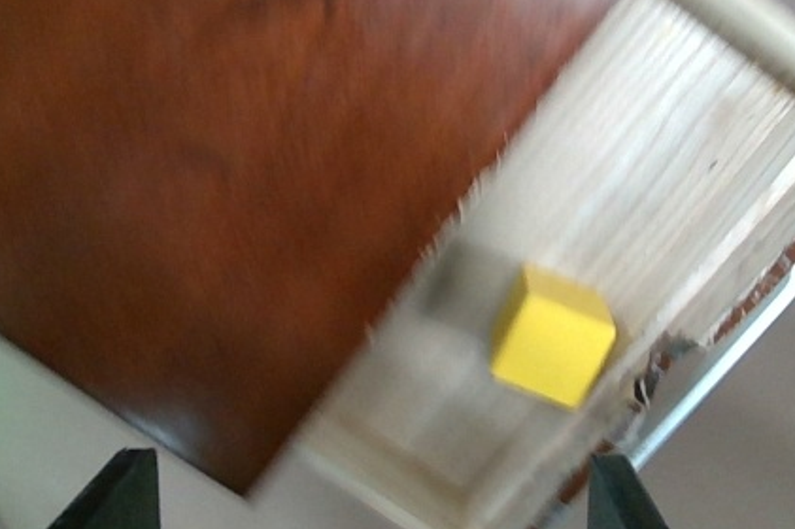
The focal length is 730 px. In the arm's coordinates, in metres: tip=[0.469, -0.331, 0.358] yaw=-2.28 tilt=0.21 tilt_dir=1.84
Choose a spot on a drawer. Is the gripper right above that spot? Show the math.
Drawer: pixel (661, 146)
Spot straight below the gripper: (440, 244)
Offset right in the image ≈ 0.108 m
Offset up in the image ≈ 0.026 m
Image right, in the arm's axes = (cos(yaw), sin(yaw)) = (cos(-2.28), sin(-2.28)) = (-0.651, -0.759)
Image up, in the arm's axes = (-sin(yaw), cos(yaw)) = (0.759, -0.651)
Move = offset right * image right + offset up * image up = 0.108 * (-0.651, -0.759) + 0.026 * (0.759, -0.651) = (-0.051, -0.099) m
Target = tip + move = (0.469, -0.331) + (-0.051, -0.099) = (0.418, -0.430) m
Distance to move = sqrt((-0.051)^2 + (-0.099)^2) = 0.111 m
Lined up (within 0.02 m)? 0.111 >= 0.02, so no
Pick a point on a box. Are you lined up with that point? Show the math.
Box: pixel (225, 55)
Spot straight below the gripper: (440, 244)
Offset right in the image ≈ -0.090 m
Offset up in the image ≈ 0.081 m
Image right, in the arm's axes = (cos(yaw), sin(yaw)) = (cos(-2.28), sin(-2.28)) = (-0.651, -0.759)
Image up, in the arm's axes = (-sin(yaw), cos(yaw)) = (0.759, -0.651)
Move = offset right * image right + offset up * image up = -0.090 * (-0.651, -0.759) + 0.081 * (0.759, -0.651) = (0.120, 0.016) m
Target = tip + move = (0.469, -0.331) + (0.120, 0.016) = (0.589, -0.315) m
Distance to move = sqrt(0.120^2 + 0.016^2) = 0.121 m
Lined up (within 0.02 m)? 0.121 >= 0.02, so no
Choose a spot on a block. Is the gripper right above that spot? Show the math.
Block: pixel (550, 333)
Spot straight below the gripper: (440, 244)
Offset right in the image ≈ 0.050 m
Offset up in the image ≈ -0.057 m
Image right, in the arm's axes = (cos(yaw), sin(yaw)) = (cos(-2.28), sin(-2.28)) = (-0.651, -0.759)
Image up, in the arm's axes = (-sin(yaw), cos(yaw)) = (0.759, -0.651)
Move = offset right * image right + offset up * image up = 0.050 * (-0.651, -0.759) + (-0.057) * (0.759, -0.651) = (-0.076, -0.001) m
Target = tip + move = (0.469, -0.331) + (-0.076, -0.001) = (0.393, -0.332) m
Distance to move = sqrt((-0.076)^2 + (-0.001)^2) = 0.076 m
Lined up (within 0.02 m)? 0.076 >= 0.02, so no
